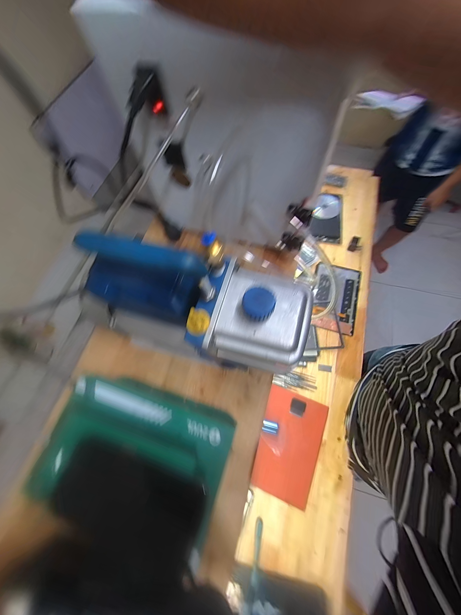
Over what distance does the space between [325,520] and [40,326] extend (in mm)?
1464

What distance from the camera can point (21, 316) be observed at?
115.8 cm

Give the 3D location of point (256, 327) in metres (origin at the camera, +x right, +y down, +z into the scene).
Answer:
(0.030, 0.022, 0.262)

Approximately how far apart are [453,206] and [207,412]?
1658 millimetres

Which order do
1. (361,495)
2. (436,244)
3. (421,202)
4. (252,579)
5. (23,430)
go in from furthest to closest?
(436,244)
(23,430)
(421,202)
(361,495)
(252,579)

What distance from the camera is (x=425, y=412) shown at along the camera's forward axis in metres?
0.227

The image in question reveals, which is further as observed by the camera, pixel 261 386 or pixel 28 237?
pixel 28 237

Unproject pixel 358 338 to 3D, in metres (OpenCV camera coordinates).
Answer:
(0.365, 0.089, 0.664)

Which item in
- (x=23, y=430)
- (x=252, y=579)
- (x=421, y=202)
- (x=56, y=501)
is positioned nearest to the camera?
(x=56, y=501)

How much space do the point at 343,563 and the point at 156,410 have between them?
0.544m

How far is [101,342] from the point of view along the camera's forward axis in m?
0.413

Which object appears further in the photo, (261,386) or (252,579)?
(252,579)

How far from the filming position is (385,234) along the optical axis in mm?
1186

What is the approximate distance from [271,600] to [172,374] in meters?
0.494

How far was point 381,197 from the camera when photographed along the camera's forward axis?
1.086 meters

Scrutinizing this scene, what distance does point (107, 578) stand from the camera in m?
0.207

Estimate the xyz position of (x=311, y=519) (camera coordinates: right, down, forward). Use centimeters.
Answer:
(17.7, 46.7, 50.9)

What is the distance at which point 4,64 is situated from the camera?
0.219 m

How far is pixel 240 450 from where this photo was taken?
0.345 m

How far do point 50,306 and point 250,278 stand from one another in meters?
1.357

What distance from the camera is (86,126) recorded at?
0.320m

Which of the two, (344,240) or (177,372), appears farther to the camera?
(344,240)

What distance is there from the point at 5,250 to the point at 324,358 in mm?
1355
